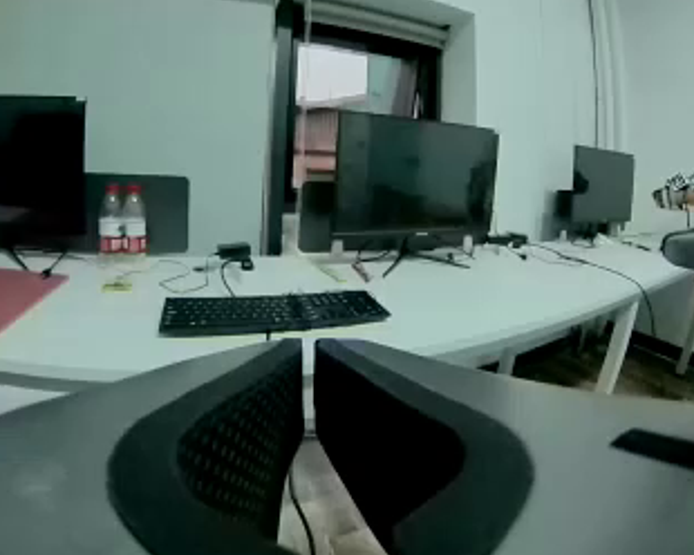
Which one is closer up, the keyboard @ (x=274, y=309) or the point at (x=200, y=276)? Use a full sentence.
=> In this photo, of the keyboard @ (x=274, y=309) and the point at (x=200, y=276), the one closer to the camera is the keyboard @ (x=274, y=309).
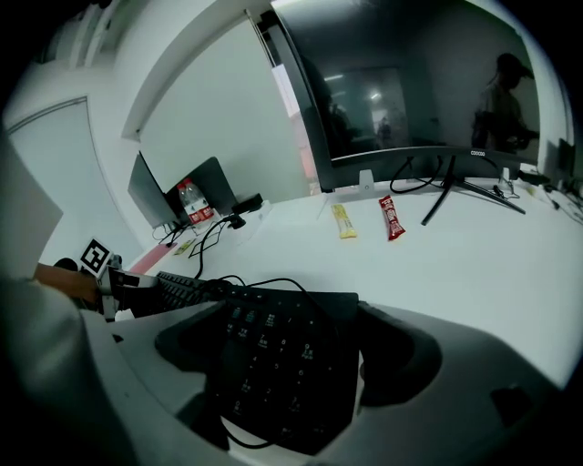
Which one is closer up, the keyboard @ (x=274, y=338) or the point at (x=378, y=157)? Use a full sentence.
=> In this photo, of the keyboard @ (x=274, y=338) and the point at (x=378, y=157), the one closer to the camera is the keyboard @ (x=274, y=338).
